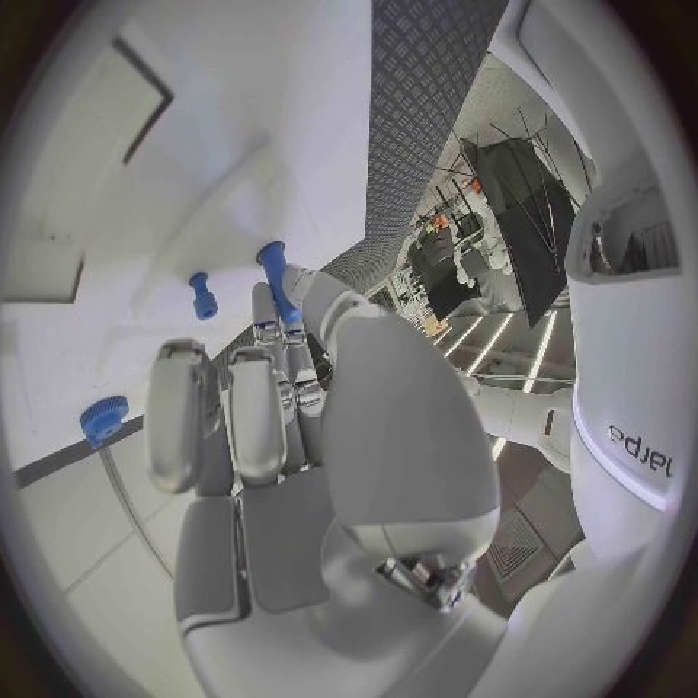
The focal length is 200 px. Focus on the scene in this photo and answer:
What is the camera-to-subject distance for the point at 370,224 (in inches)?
7.81

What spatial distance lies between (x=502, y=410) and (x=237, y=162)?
51.3 centimetres

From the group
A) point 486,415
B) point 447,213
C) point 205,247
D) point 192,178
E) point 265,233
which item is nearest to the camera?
point 192,178

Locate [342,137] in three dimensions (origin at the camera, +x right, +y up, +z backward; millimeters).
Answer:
(0, 89, -80)

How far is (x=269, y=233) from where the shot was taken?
0.111 m

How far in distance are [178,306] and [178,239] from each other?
0.053 metres

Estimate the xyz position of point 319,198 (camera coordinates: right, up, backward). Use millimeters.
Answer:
(-15, 79, -114)

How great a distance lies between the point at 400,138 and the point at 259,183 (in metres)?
0.097

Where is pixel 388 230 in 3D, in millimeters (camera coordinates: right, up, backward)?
(64, 130, -247)

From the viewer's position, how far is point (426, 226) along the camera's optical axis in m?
1.501

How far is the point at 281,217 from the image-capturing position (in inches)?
4.21

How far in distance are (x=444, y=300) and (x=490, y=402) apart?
2687 mm

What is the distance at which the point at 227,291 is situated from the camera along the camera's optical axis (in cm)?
13.2

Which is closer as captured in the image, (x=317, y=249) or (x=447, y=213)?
(x=317, y=249)

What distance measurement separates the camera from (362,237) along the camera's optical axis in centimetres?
21.8

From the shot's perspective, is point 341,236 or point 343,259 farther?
point 343,259

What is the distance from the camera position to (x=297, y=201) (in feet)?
0.342

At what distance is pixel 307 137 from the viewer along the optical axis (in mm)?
70

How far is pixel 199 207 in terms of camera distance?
0.204 ft

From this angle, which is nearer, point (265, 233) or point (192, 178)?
point (192, 178)

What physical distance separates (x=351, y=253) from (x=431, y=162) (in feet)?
0.434

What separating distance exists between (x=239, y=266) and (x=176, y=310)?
0.051m

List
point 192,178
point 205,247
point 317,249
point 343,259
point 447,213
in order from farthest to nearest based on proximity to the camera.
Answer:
1. point 447,213
2. point 343,259
3. point 317,249
4. point 205,247
5. point 192,178
